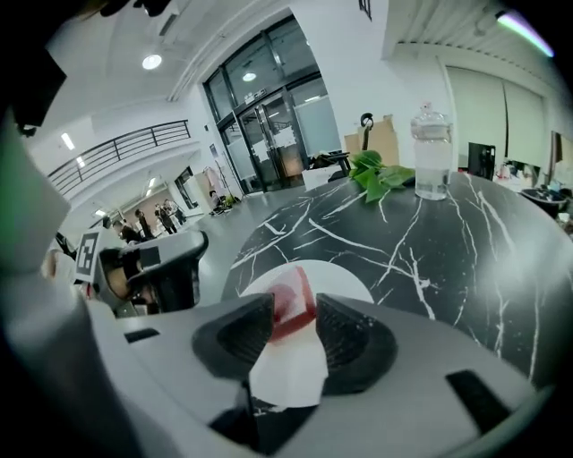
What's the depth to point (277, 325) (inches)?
Point (277, 325) sits about 3.9 in away.

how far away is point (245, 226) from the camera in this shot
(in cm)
Roughly 238.8 cm.

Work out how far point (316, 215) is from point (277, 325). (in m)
0.252 m or so.

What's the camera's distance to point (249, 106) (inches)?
Around 110.6 in.

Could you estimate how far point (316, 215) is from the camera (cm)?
Its depth is about 31.3 cm.

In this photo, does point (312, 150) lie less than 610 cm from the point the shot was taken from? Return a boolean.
true

